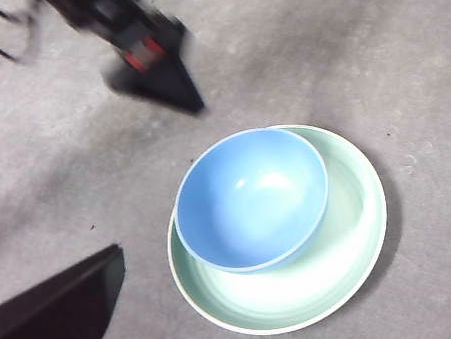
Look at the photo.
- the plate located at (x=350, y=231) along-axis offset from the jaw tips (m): 0.242
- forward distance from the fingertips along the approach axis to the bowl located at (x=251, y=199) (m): 0.289
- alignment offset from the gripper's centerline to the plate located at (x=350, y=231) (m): right by 0.055 / down by 0.140
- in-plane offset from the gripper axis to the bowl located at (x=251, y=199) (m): left by 0.036 / down by 0.133
